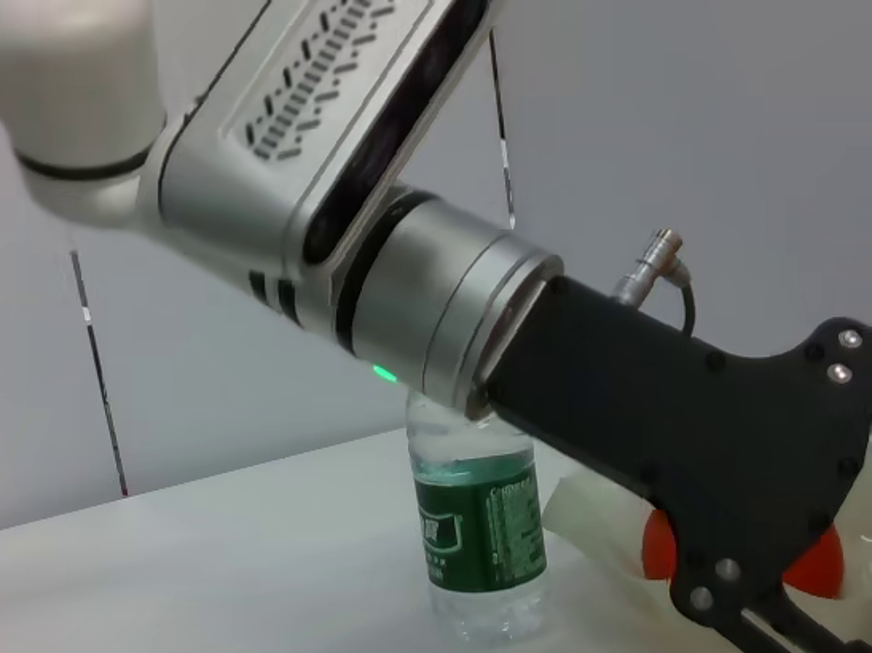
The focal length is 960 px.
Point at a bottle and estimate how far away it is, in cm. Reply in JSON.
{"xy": [482, 534], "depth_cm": 44.8}
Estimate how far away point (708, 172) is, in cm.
68.7
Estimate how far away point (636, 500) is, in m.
0.53
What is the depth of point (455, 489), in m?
0.45
